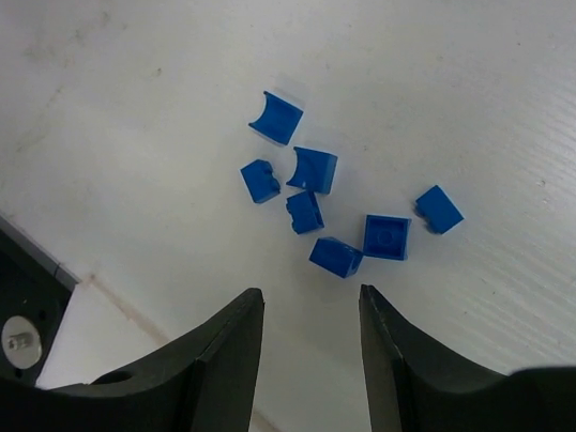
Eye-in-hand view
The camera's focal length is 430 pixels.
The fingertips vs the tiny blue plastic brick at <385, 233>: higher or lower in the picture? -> Lower.
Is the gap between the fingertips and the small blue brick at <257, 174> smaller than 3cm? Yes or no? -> No.
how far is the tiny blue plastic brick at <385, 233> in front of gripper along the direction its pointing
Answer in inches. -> 0.9
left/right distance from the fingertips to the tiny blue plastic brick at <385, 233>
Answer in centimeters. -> right 2.8
